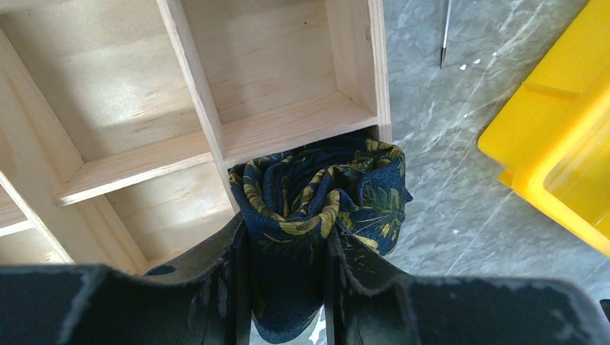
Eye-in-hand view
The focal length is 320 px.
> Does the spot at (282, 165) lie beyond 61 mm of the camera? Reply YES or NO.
YES.
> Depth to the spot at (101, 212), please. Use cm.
17.8 cm.
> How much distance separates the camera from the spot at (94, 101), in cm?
15.8 cm.
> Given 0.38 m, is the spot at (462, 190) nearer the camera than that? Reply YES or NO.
YES.
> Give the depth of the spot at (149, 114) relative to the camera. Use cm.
16.8 cm.
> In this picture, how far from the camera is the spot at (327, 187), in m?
0.132 m.
